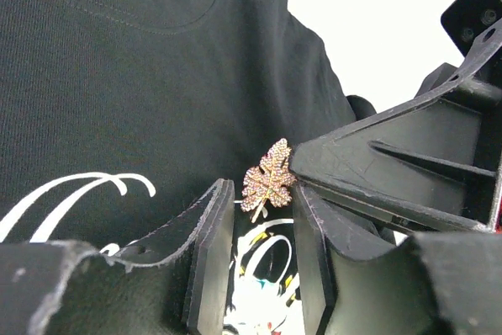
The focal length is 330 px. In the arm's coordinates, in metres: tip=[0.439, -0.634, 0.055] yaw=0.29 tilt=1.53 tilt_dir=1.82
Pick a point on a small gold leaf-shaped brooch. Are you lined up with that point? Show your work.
Small gold leaf-shaped brooch: pixel (269, 180)
Spot straight below the gripper: (262, 188)
Error right in the image ≈ 0.012 m
Error up in the image ≈ 0.011 m
Image right, in the arm's axes = (cos(yaw), sin(yaw)) = (cos(0.29), sin(0.29)) = (0.958, 0.286)
Image up, in the arm's axes = (-sin(yaw), cos(yaw)) = (-0.286, 0.958)
Move = error right × image right + error up × image up = 0.012 × (0.958, 0.286) + 0.011 × (-0.286, 0.958) = (0.008, 0.014) m
Target = tip + move = (0.439, -0.634) + (0.008, 0.014) = (0.447, -0.620) m
Distance to move = √(0.008² + 0.014²) = 0.016 m
Lined up (within 0.02 m)? 0.016 < 0.02, so yes
